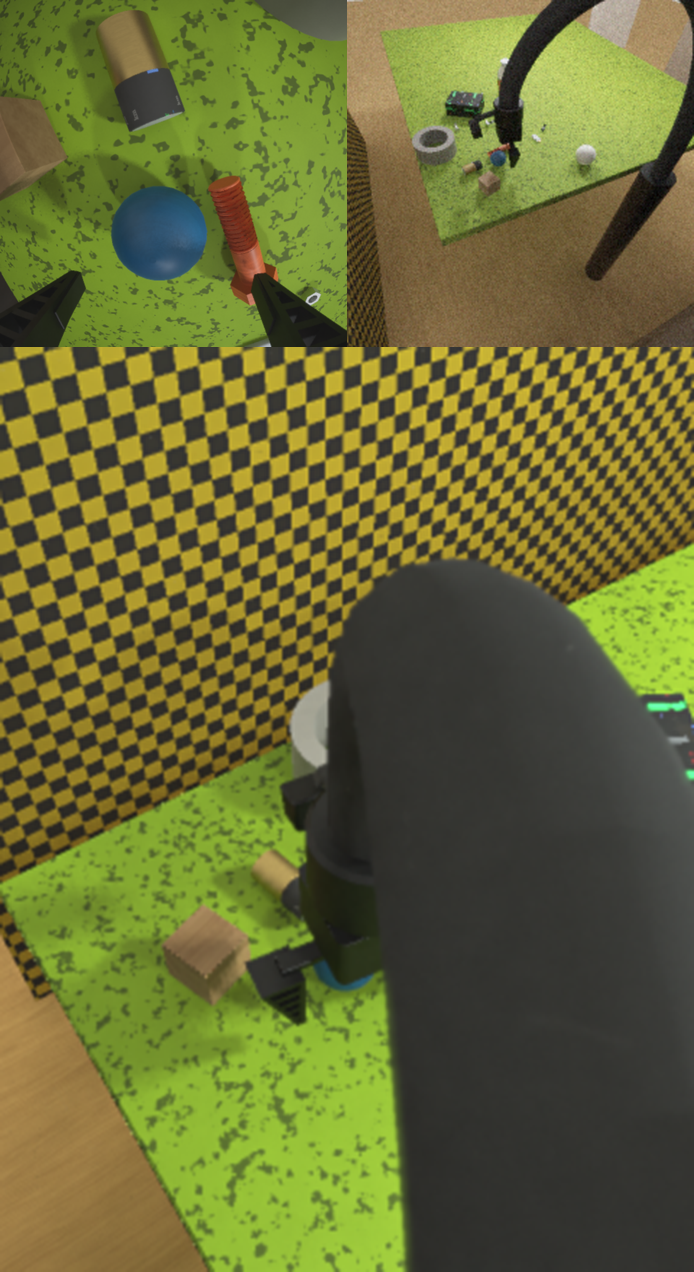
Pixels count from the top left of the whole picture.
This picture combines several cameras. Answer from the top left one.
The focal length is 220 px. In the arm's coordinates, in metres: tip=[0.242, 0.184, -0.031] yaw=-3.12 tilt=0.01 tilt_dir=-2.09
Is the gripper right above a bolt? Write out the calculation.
Bolt: pixel (239, 235)
Going straight down, the gripper lands at: (168, 256)
Offset right in the picture ≈ 0.036 m
Offset up in the picture ≈ 0.023 m
Picture right, in the arm's axes = (cos(yaw), sin(yaw)) = (cos(-3.12), sin(-3.12)) = (-1.000, -0.022)
Picture up, in the arm's axes = (-sin(yaw), cos(yaw)) = (0.022, -1.000)
Move = offset right · picture right + offset up · picture up = 0.036 · (-1.000, -0.022) + 0.023 · (0.022, -1.000) = (-0.035, -0.024) m
New position = tip + move = (0.242, 0.184) + (-0.035, -0.024) = (0.207, 0.160) m
Length of the move = √((-0.035)² + (-0.024)²) = 0.042 m
Lined up (within 0.02 m)? 0.042 ≥ 0.02, so no
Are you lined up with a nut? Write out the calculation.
Nut: pixel (310, 293)
Going straight down, the gripper lands at: (168, 256)
Offset right in the picture ≈ 0.102 m
Offset up in the picture ≈ -0.042 m
Picture right, in the arm's axes = (cos(yaw), sin(yaw)) = (cos(-3.12), sin(-3.12)) = (-1.000, -0.022)
Picture up, in the arm's axes = (-sin(yaw), cos(yaw)) = (0.022, -1.000)
Move = offset right · picture right + offset up · picture up = 0.102 · (-1.000, -0.022) + (-0.042) · (0.022, -1.000) = (-0.103, 0.040) m
New position = tip + move = (0.242, 0.184) + (-0.103, 0.040) = (0.139, 0.224) m
Length of the move = √((-0.103)² + 0.040²) = 0.110 m
Lined up (within 0.02 m)? 0.110 ≥ 0.02, so no
